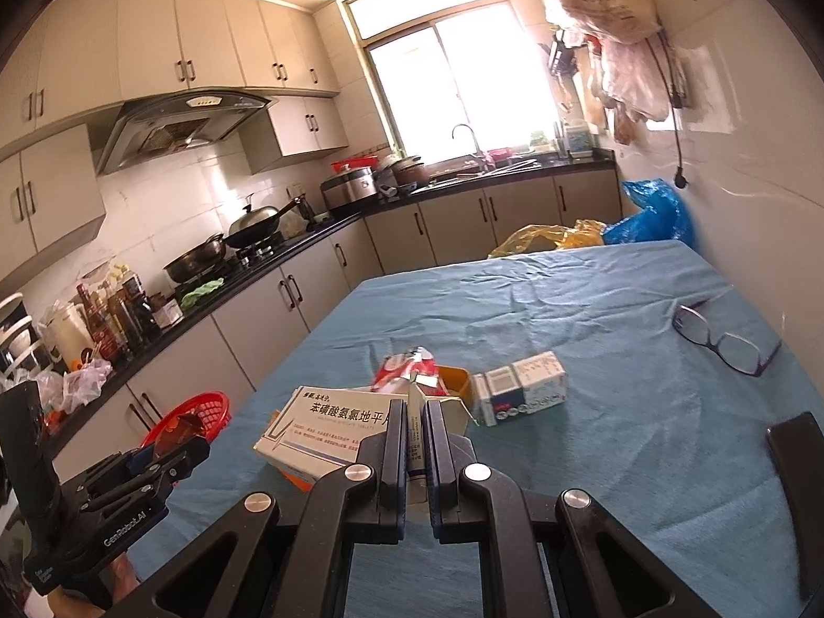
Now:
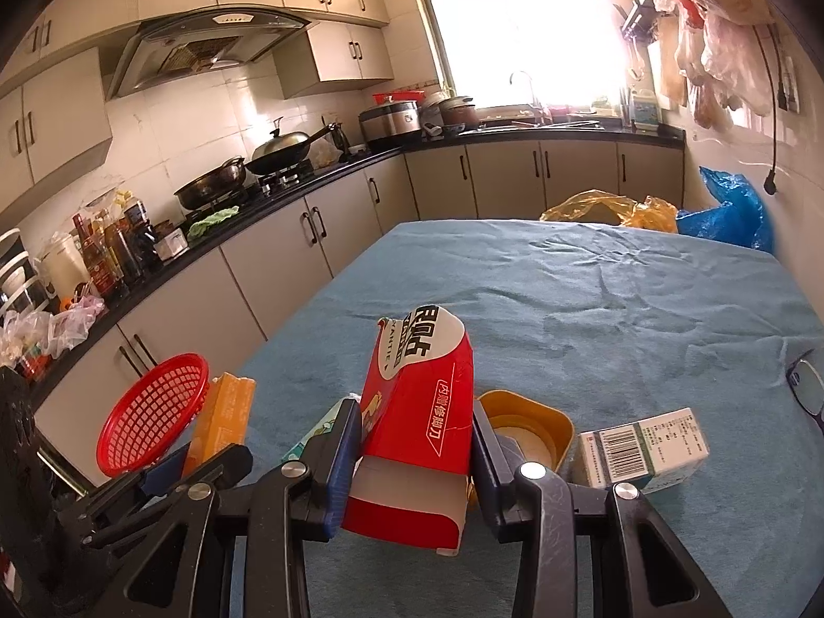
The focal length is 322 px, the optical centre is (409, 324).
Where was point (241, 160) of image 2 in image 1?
[221, 236]
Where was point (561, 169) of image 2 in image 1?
[506, 211]
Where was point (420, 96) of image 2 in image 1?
[374, 160]
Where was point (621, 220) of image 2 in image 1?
[556, 246]
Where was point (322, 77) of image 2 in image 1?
[284, 152]
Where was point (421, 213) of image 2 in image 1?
[385, 270]
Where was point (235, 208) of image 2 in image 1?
[220, 280]
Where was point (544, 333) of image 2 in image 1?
[465, 336]
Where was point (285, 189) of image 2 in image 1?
[262, 260]
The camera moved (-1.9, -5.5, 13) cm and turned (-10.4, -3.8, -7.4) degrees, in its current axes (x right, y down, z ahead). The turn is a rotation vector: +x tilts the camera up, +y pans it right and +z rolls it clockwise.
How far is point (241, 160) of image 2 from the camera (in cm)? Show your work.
Same point in image 1: (221, 236)
Lens distortion: too large to triangulate
Estimated depth ≈ 94.8 cm
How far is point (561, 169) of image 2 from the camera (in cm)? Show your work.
Same point in image 1: (506, 211)
Lens distortion: too large to triangulate
Estimated depth ≈ 122.3 cm
